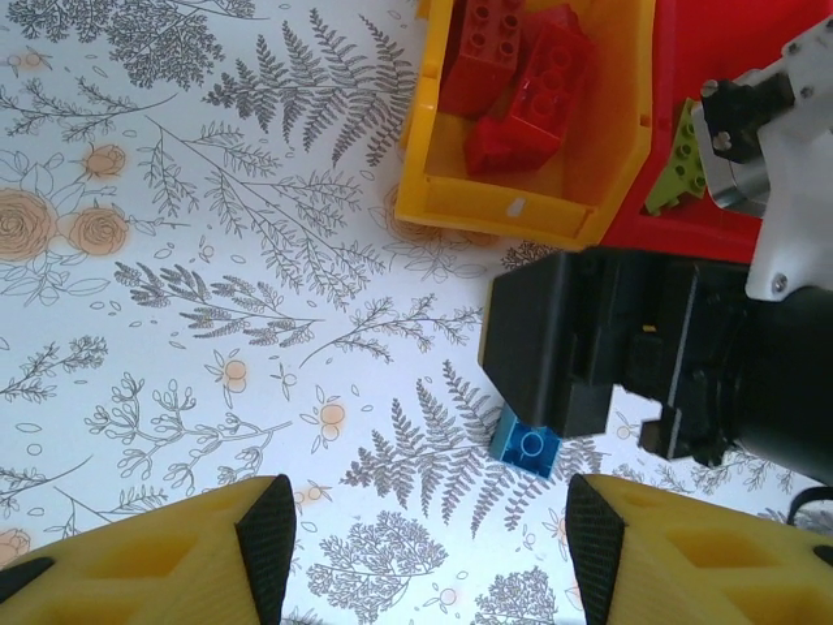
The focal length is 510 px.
<question>Imagine arms parked at each side of the frame. Which arm, left or right, would need to stretch less to reach the yellow-orange bin at pixel (562, 205)?</question>
<answer>right</answer>
<question>In the camera's view, which direction should the gripper travel to reach the blue brick at pixel (527, 448), right or left?</question>
<answer>right</answer>
<question>A crop window starts centred on the image; to move it farther from the red open-topped plastic bin at pixel (726, 38), should it slide right or left?</question>
<answer>left</answer>
<question>Swiping the blue brick at pixel (527, 448) toward the gripper: left or right, from the camera's view?</question>
<answer>left</answer>
